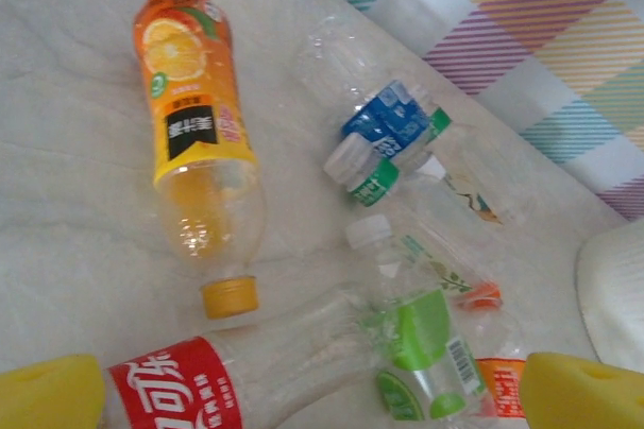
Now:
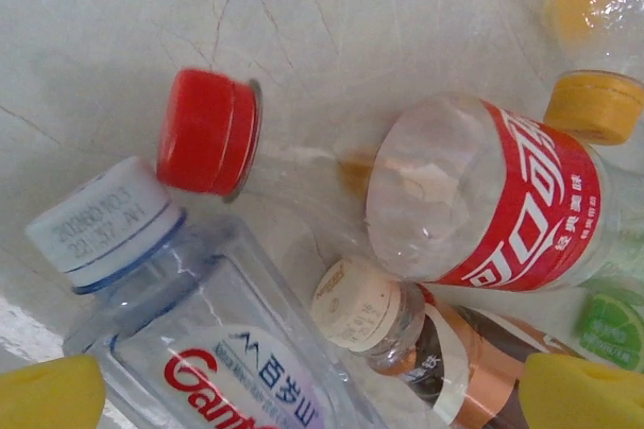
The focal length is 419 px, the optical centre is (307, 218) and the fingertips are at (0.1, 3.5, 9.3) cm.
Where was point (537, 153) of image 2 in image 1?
[157, 385]
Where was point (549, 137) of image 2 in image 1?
[173, 360]
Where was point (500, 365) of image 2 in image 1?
out of view
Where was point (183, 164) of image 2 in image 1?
out of view
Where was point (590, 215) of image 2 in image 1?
[224, 390]
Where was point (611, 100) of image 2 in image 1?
[232, 293]
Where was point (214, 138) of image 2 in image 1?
out of view
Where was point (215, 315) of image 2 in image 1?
out of view
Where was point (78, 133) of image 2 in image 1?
out of view
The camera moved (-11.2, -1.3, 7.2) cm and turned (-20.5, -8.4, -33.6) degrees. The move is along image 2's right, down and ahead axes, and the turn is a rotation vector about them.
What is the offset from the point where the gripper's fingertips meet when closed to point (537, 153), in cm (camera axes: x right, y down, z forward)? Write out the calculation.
Same point in image 1: (157, 385)
Lens distortion: small
Corrected for the turn = (157, 385) rotated by (20.5, 8.4, 33.6) degrees = (205, 148)
Shift in x = 205 - 537 = -332 px
Pixels from centre = 205 - 307 = -102 px
Depth = (focal length * move right - pixels from centre * move ahead) / shift = (419 * (-11.2) - (-102) * 7.2) / (-332) = (-4692.8 - (-734.4)) / (-332) = -3958.4 / (-332) = 11.9 cm
Right of the camera = (x - centre x) * depth / focal length = (537 - 307) * 11.9 / 419 = 6.5 cm
Down from the camera = (y - centre y) * depth / focal length = (153 - 218) * 11.9 / 419 = -1.8 cm
Offset = (right, down, depth) - fingertips = (6.5, -1.8, 11.9) - (0.1, 3.5, 9.3) = (6.4, -5.3, 2.6) cm
Is that point where the fingertips would close? no
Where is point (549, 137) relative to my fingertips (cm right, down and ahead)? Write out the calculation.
Same point in image 1: (173, 360)
Lens distortion: small
Corrected for the turn = (173, 360) rotated by (20.5, 8.4, 33.6) degrees = (227, 137)
Shift in x = 227 - 549 = -322 px
Pixels from centre = 227 - 307 = -80 px
Depth = (focal length * move right - pixels from centre * move ahead) / shift = (419 * (-11.2) - (-80) * 7.2) / (-322) = (-4692.8 - (-576)) / (-322) = -4116.8 / (-322) = 12.8 cm
Right of the camera = (x - centre x) * depth / focal length = (549 - 307) * 12.8 / 419 = 7.4 cm
Down from the camera = (y - centre y) * depth / focal length = (137 - 218) * 12.8 / 419 = -2.5 cm
Offset = (right, down, depth) - fingertips = (7.4, -2.5, 12.8) - (0.1, 3.5, 9.3) = (7.3, -6.0, 3.5) cm
Is that point where the fingertips would close? no
